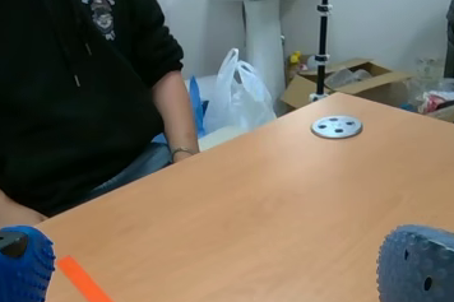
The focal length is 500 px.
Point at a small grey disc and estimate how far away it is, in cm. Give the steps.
Position in the image: (332, 128)
Edges: (313, 127), (362, 127)
Apparent size = 362 - 313 = 49 px
Real size: about 7.5 cm
Distance from the camera = focal length * real size / apparent size = 500 * 7.5 / 49 = 76.5 cm
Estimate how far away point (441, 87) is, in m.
2.01
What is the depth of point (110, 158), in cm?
95.5
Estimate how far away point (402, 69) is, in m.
2.44
